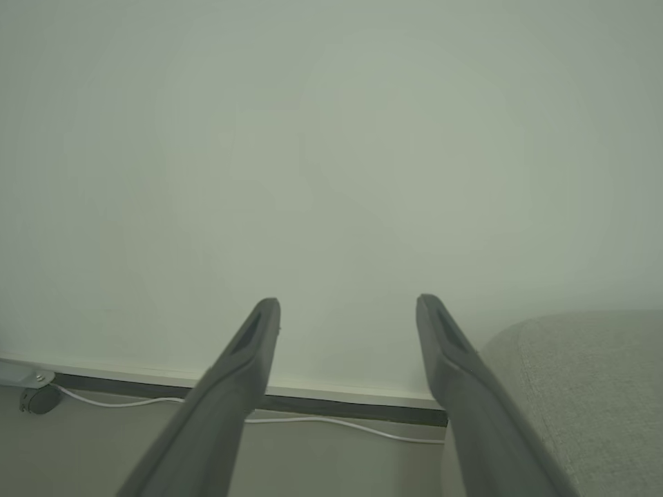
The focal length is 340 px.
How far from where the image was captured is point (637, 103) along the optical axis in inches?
13.47

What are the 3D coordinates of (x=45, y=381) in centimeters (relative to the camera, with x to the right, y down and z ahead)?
(-57.9, 26.8, 66.8)

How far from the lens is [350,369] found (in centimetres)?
57.7

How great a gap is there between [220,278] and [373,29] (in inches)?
15.31

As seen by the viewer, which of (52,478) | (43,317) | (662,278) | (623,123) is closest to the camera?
(623,123)

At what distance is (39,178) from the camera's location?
1.671 ft

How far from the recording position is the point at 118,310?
0.606 m

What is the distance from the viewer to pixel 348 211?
451 mm

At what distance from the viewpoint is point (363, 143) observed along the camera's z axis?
1.346 ft

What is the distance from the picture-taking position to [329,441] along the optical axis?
575 millimetres

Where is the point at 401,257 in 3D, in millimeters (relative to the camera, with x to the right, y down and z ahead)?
(96, 13, 468)

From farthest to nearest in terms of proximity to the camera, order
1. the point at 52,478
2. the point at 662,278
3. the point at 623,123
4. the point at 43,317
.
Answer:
the point at 43,317
the point at 52,478
the point at 662,278
the point at 623,123

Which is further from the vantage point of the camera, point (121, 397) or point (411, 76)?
point (121, 397)

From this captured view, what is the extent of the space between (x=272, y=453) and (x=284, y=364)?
0.149m

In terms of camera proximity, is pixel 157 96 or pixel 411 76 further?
pixel 157 96

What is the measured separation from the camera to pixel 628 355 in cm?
24.1

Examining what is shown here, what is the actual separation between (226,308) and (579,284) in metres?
0.523

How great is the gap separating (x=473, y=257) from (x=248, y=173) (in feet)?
1.039

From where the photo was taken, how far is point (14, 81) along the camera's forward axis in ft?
1.476

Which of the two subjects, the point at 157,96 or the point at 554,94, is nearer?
the point at 554,94

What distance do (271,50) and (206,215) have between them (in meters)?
0.227

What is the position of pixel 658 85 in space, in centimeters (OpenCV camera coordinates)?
(33.1, -16.6, 33.2)

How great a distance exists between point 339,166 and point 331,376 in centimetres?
36.8
